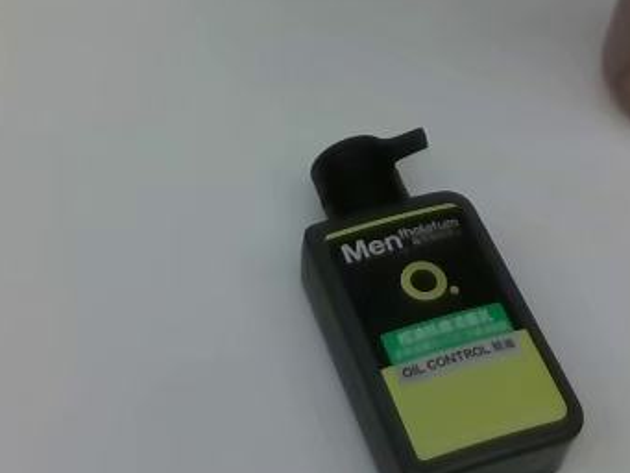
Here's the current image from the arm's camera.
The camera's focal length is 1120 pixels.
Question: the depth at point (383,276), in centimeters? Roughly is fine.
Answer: 39 centimeters

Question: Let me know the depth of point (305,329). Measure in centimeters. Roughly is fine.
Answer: 43 centimeters

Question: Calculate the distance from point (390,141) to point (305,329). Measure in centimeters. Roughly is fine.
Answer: 8 centimeters

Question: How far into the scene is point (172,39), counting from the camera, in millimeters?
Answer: 513 millimeters

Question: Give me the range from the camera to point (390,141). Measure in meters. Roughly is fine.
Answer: 0.44 meters

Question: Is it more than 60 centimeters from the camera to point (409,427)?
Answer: no

